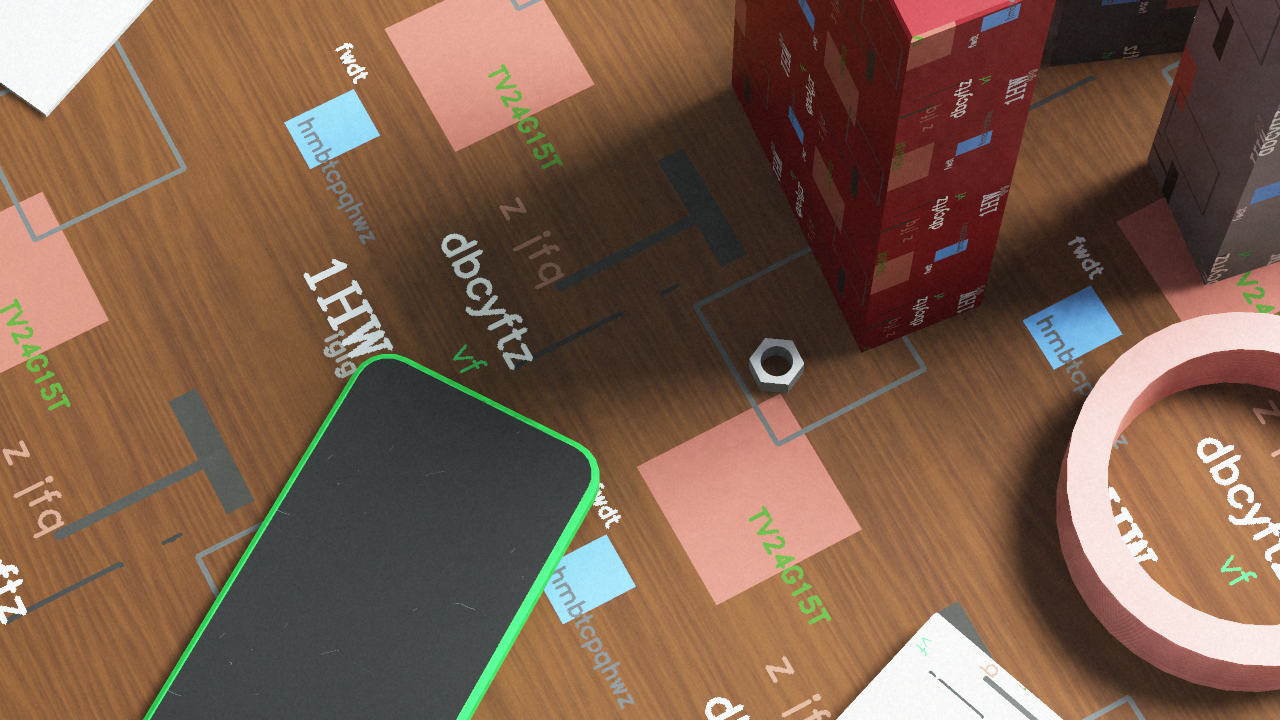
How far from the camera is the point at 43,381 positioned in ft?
2.760

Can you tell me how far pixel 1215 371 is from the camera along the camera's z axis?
0.830 m

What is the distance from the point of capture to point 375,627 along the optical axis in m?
0.806

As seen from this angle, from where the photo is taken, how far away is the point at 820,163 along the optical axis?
0.803m

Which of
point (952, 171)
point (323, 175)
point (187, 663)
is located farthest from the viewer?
point (323, 175)

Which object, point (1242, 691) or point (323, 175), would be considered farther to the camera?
point (323, 175)

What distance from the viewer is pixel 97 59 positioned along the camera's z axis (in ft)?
2.877

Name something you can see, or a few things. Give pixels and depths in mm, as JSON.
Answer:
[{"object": "nut", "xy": [776, 350], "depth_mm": 839}]

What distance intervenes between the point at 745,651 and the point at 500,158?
6.21 inches

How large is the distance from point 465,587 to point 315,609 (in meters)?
0.039

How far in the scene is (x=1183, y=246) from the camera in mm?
854

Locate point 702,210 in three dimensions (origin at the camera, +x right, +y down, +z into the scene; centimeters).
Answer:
(1.7, -4.1, 85.9)

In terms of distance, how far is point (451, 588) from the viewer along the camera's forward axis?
2.657ft

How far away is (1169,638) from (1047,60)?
18.0 centimetres

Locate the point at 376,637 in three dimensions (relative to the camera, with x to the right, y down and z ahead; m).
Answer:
(-0.068, 0.072, 0.805)

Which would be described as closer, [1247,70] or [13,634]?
[1247,70]

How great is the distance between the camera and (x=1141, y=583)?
0.793 m

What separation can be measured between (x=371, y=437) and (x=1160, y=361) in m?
0.210
